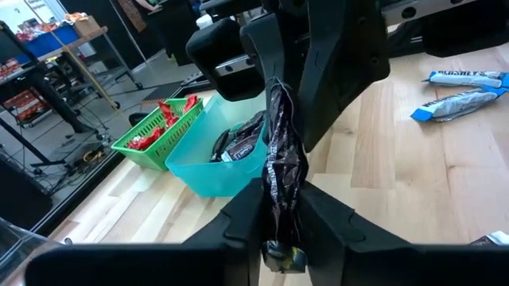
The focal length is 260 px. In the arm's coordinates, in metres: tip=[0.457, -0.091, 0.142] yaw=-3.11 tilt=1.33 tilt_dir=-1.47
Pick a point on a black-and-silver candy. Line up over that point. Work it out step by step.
Black-and-silver candy: pixel (283, 171)
Going straight down, the gripper lands at: (280, 190)
Error right in the picture ≈ 0.005 m
Error up in the picture ≈ -0.006 m (measured parallel to the ground, though from here the point appears above the landing spot)
Picture right, in the arm's axes = (cos(yaw), sin(yaw)) = (cos(-3.11), sin(-3.11)) = (-1.000, -0.032)
Picture up, in the arm's axes = (-sin(yaw), cos(yaw)) = (0.032, -1.000)
Move = error right × picture right + error up × picture up = 0.005 × (-1.000, -0.032) + (-0.006) × (0.032, -1.000) = (-0.005, 0.006) m
Target = tip + move = (0.457, -0.091) + (-0.005, 0.006) = (0.452, -0.085) m
Length of the move = √((-0.005)² + 0.006²) = 0.008 m
Lined up already (within 0.02 m)? 0.008 < 0.02, so yes
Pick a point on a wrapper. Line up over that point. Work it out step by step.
Wrapper: pixel (280, 235)
Going straight down, the gripper lands at: (280, 190)
Error right in the picture ≈ -0.001 m
Error up in the picture ≈ -0.026 m
Picture right, in the arm's axes = (cos(yaw), sin(yaw)) = (cos(-3.11), sin(-3.11)) = (-1.000, -0.032)
Picture up, in the arm's axes = (-sin(yaw), cos(yaw)) = (0.032, -1.000)
Move = error right × picture right + error up × picture up = -0.001 × (-1.000, -0.032) + (-0.026) × (0.032, -1.000) = (0.000, 0.026) m
Target = tip + move = (0.457, -0.091) + (0.000, 0.026) = (0.457, -0.065) m
Length of the move = √(0.000² + 0.026²) = 0.026 m
Lined up already (within 0.02 m)? 0.026 ≥ 0.02, so no
